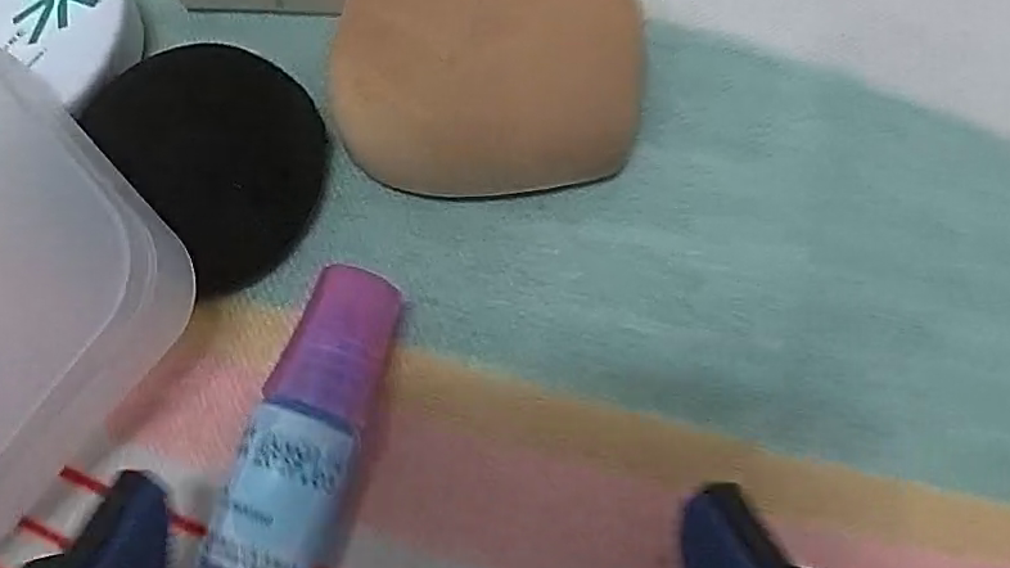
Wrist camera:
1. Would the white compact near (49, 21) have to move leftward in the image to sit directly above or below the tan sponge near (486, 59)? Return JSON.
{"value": "no"}
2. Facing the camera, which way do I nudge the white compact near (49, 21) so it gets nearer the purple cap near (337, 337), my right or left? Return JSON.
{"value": "left"}
